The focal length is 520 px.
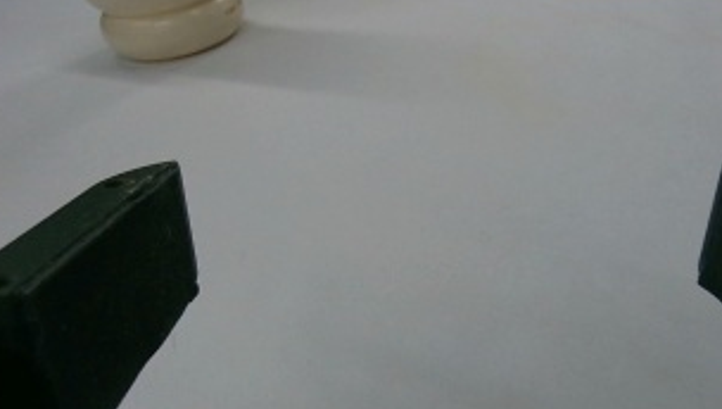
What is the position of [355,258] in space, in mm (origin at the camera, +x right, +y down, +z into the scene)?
(-2, 20, 192)

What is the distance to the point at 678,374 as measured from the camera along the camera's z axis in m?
0.133

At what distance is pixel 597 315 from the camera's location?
152 millimetres

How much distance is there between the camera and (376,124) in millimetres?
264

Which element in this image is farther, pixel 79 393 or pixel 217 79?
pixel 217 79

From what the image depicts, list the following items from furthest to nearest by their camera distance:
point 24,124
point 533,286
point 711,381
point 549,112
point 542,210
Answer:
point 24,124 → point 549,112 → point 542,210 → point 533,286 → point 711,381

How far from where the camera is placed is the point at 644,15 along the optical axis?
12.31 inches

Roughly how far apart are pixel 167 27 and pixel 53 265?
1.116 feet

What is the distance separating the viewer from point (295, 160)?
0.251 m

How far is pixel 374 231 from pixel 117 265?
133 mm

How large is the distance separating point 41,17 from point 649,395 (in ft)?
1.970

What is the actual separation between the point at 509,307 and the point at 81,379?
0.124 metres

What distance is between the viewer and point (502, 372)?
0.144 meters

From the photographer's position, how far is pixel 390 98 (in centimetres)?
28.2

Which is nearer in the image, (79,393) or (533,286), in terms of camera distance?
(79,393)

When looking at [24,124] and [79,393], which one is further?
[24,124]

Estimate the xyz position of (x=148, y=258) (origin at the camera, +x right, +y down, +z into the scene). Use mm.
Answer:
(-32, 8, 82)

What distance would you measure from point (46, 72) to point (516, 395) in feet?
1.336

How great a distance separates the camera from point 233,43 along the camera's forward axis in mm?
389

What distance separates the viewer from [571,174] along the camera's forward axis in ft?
0.669

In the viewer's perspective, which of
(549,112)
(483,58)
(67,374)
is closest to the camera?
(67,374)

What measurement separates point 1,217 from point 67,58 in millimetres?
210

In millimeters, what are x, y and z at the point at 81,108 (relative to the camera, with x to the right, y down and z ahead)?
(-175, -61, 341)
